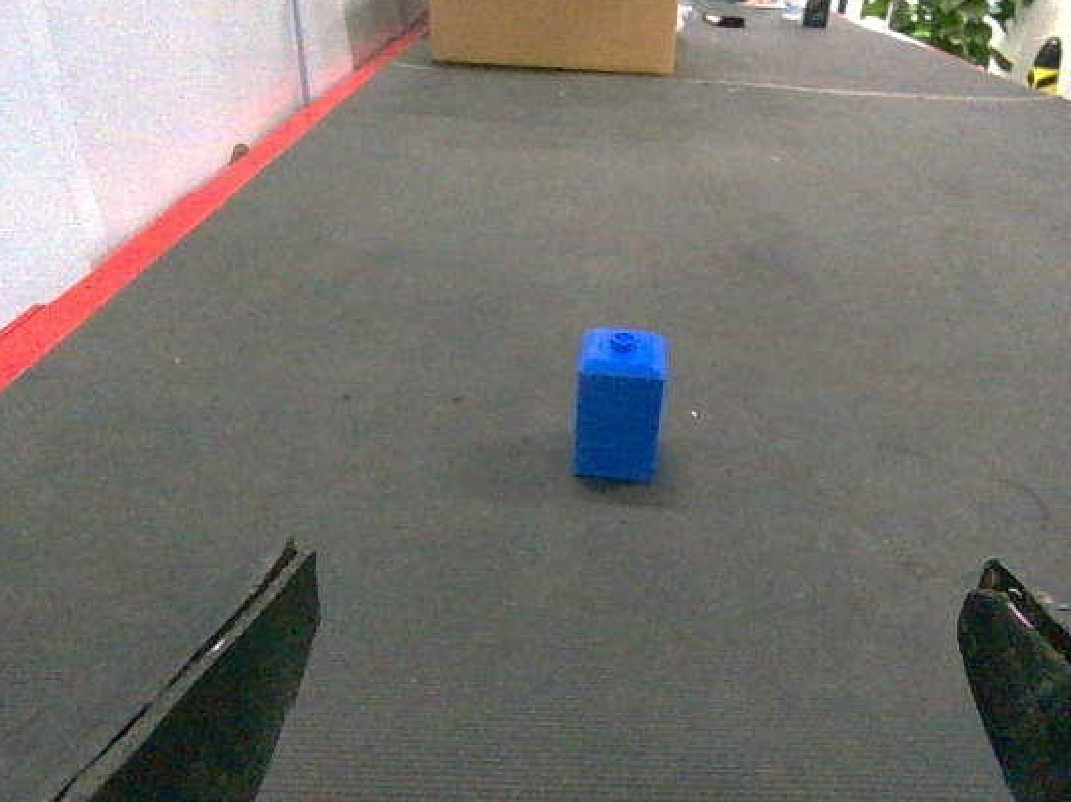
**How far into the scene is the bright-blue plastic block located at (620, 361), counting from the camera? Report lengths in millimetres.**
421

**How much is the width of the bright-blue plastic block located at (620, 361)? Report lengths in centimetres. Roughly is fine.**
4

